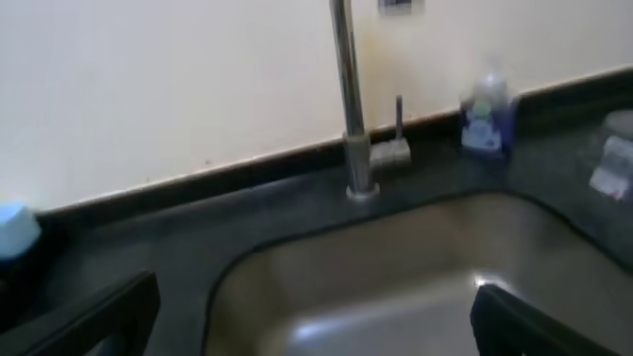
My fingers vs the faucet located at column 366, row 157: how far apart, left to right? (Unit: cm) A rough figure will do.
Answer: My estimate is 7 centimetres right.
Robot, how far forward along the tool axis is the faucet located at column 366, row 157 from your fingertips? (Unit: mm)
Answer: Looks like 347 millimetres.
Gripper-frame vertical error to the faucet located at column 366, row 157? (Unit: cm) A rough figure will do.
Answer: Move the gripper 11 centimetres down.
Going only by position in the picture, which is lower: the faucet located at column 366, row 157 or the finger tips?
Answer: The finger tips are lower in the picture.
